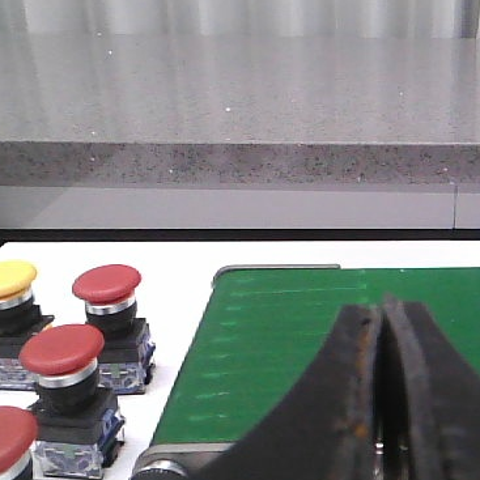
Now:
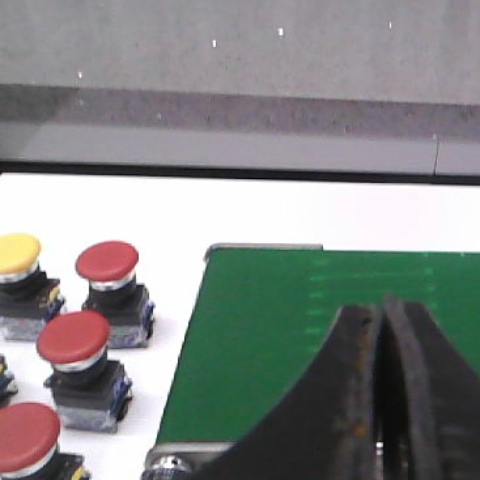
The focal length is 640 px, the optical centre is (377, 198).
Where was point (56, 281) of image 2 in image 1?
[50, 318]
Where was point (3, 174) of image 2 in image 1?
[6, 243]
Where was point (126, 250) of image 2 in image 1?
[128, 271]
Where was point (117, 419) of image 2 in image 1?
[104, 461]
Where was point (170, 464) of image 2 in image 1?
[165, 466]
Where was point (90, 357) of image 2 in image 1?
[79, 371]
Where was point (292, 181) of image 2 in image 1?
[305, 238]
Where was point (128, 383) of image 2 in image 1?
[120, 421]
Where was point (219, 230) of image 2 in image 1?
hidden
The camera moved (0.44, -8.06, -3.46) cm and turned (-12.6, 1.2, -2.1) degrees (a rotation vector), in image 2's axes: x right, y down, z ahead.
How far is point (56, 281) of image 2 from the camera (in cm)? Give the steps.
Match in image 1: (50, 318)
Lens distortion: small
With the camera's turn undone = (50, 318) rotated by (12.6, -1.2, 2.1) degrees = (36, 164)
Disparity in y = 164 - 281 = -117 px
Pixels from centre = 164 - 198 = -34 px
Depth = (focal length · move down - pixels from centre · move ahead) / disparity = (640 · (-8.06) - (-34) · (-3.46)) / (-117) = (-5158.4 - 117.64) / (-117) = -5276.04 / (-117) = 45.1 cm
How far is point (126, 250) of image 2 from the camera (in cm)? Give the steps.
Match in image 1: (128, 271)
Lens distortion: small
With the camera's turn undone = (128, 271) rotated by (12.6, -1.2, 2.1) degrees = (112, 120)
Disparity in y = 120 - 250 = -130 px
Pixels from centre = 120 - 198 = -78 px
Depth = (focal length · move down - pixels from centre · move ahead) / disparity = (640 · (-8.06) - (-78) · (-3.46)) / (-130) = (-5158.4 - 269.88) / (-130) = -5428.28 / (-130) = 41.8 cm
